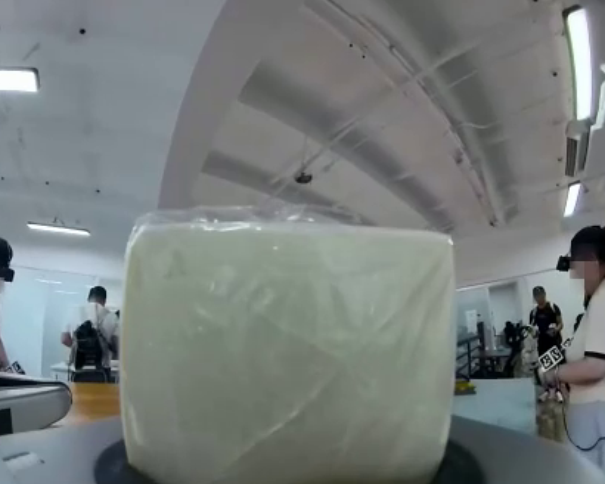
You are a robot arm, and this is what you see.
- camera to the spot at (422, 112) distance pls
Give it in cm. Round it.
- around 241 centimeters
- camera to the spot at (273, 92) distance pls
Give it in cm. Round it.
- around 223 centimeters
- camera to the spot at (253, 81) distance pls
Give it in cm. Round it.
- around 209 centimeters
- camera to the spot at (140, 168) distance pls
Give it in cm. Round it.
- around 292 centimeters
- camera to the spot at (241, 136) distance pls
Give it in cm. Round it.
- around 283 centimeters
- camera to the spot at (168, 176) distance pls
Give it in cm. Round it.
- around 130 centimeters
